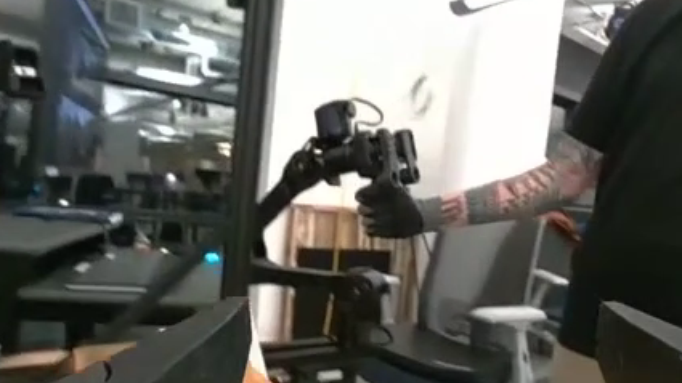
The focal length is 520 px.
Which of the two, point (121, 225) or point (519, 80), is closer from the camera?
point (121, 225)

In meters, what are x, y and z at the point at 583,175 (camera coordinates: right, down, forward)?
(0.372, -0.024, 0.777)

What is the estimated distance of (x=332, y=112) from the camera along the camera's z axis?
0.797 m

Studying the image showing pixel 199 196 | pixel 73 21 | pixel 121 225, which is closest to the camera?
pixel 73 21

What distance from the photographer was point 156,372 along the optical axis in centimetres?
7.2

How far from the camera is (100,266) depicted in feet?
3.649

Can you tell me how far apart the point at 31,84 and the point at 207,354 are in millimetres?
660

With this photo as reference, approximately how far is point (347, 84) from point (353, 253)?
3.686 feet

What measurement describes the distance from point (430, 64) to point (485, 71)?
383 mm

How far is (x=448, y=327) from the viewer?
201.9cm

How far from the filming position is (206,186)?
3752 mm

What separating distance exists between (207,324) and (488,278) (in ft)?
6.513

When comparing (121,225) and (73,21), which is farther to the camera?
(121,225)

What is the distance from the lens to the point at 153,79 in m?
3.682

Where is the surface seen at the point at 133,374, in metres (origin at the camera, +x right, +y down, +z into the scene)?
(-0.028, 0.025, 0.071)

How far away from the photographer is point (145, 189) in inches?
144.44

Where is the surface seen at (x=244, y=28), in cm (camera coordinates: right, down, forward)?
(-14.2, -24.2, 80.2)

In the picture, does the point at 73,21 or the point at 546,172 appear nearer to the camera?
the point at 546,172

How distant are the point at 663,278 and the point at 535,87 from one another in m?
2.935

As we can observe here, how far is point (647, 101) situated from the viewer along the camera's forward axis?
26.60 inches

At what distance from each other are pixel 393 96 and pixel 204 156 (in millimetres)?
1398

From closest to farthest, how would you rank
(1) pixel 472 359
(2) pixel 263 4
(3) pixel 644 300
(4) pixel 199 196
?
(3) pixel 644 300 < (2) pixel 263 4 < (1) pixel 472 359 < (4) pixel 199 196

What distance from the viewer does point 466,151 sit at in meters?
3.243
